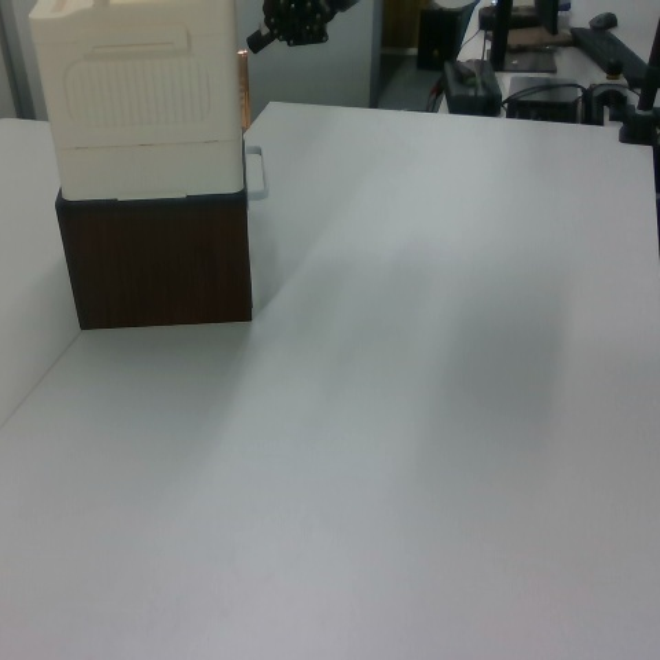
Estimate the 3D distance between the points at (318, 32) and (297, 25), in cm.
4.1
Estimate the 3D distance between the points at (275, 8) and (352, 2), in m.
0.102
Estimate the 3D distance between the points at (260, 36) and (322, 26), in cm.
8.9
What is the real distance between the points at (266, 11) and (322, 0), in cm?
7.7
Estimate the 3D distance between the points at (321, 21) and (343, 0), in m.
0.059
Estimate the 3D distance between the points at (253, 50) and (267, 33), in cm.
3.0
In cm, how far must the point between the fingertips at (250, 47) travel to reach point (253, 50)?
1.0
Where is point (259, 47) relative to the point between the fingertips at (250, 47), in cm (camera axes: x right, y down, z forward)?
1.1, 0.3, -0.9
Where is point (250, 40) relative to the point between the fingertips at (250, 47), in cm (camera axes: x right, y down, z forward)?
-0.1, -0.4, -1.6
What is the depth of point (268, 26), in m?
1.150
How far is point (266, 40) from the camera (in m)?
1.164
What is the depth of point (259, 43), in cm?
116.6
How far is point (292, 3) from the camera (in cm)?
112.1
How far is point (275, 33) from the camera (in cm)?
116.3
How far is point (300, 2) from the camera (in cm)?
112.0
